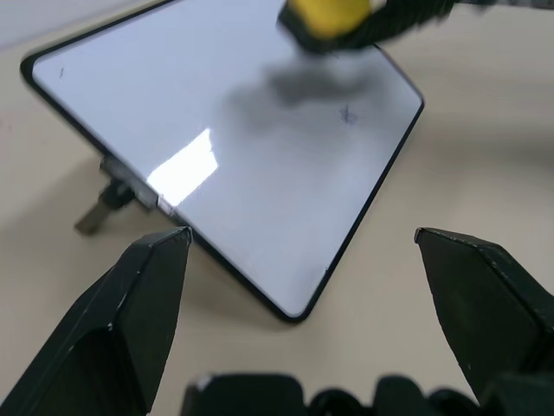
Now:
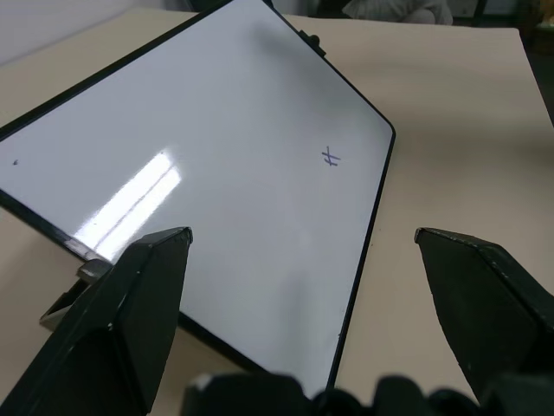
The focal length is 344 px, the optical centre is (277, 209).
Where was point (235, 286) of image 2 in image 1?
[235, 207]
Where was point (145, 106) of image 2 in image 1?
[177, 43]
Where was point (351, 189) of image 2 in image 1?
[365, 149]
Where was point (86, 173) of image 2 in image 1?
[118, 90]
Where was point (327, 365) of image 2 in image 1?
[310, 294]
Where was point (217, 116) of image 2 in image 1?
[242, 62]
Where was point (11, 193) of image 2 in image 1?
[56, 94]
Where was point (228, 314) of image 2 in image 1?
[223, 228]
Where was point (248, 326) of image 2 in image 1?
[241, 242]
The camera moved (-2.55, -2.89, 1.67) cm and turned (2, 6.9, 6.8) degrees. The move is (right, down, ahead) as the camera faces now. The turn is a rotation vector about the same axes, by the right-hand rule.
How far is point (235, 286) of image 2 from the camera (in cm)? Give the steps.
In image 1: (235, 207)
Lens distortion: small
Without the rotation = (235, 207) rotated by (-2, -6.9, -6.8) degrees = (193, 227)
Disparity in y = 227 - 286 = -59 px
Pixels from centre = 227 - 209 = 18 px
Depth = (focal length × move down - pixels from centre × move ahead) / disparity = (344 × (-2.89) - 18 × 1.67) / (-59) = (-994.16 - 30.06) / (-59) = -1024.22 / (-59) = 17.4 cm
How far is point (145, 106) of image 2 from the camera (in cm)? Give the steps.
In image 1: (177, 43)
Lens distortion: small
Without the rotation = (177, 43) rotated by (-2, -6.9, -6.8) degrees = (113, 66)
Disparity in y = 66 - 106 = -40 px
Pixels from centre = 66 - 209 = -143 px
Depth = (focal length × move down - pixels from centre × move ahead) / disparity = (344 × (-2.89) - (-143) × 1.67) / (-40) = (-994.16 - (-238.81)) / (-40) = -755.35 / (-40) = 18.9 cm
